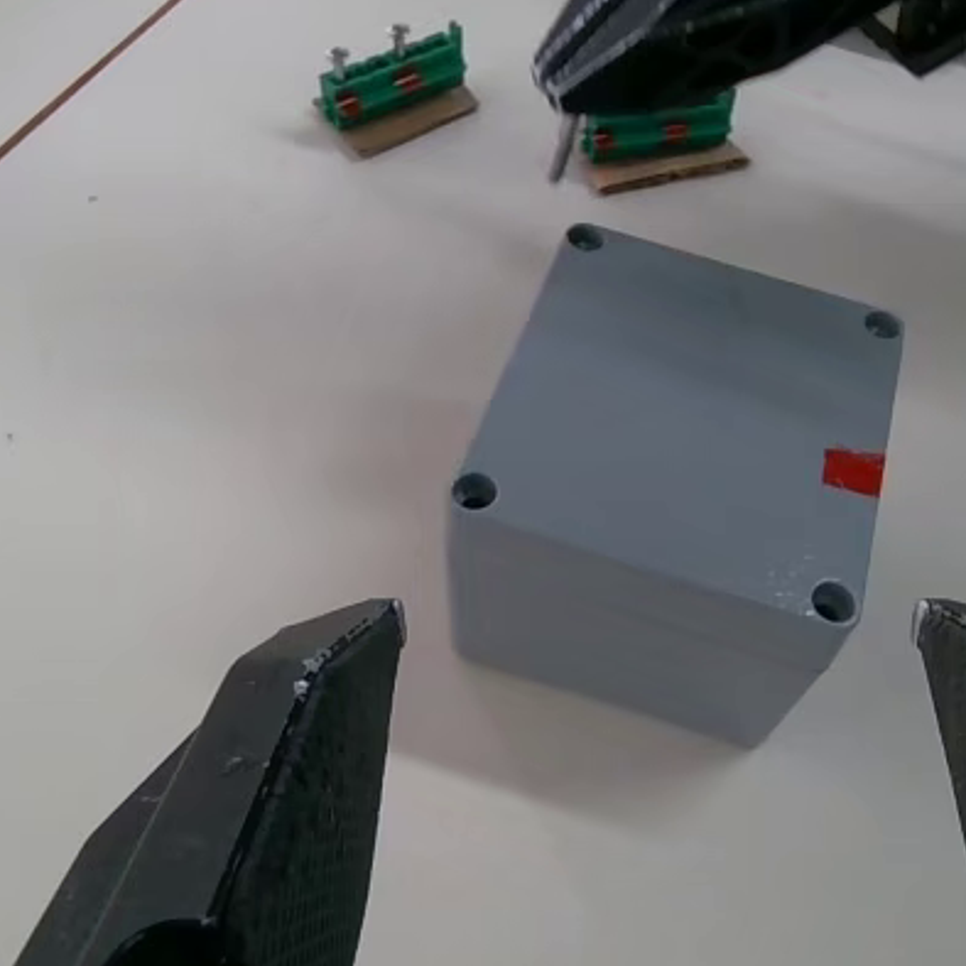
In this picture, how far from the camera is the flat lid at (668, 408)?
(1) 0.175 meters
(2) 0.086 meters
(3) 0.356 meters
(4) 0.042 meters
1
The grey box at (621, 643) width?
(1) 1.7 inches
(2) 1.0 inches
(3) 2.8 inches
3
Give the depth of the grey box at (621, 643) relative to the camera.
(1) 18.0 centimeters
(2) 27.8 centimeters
1
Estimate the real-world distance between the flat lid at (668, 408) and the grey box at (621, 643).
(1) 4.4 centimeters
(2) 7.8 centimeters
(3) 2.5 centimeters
1
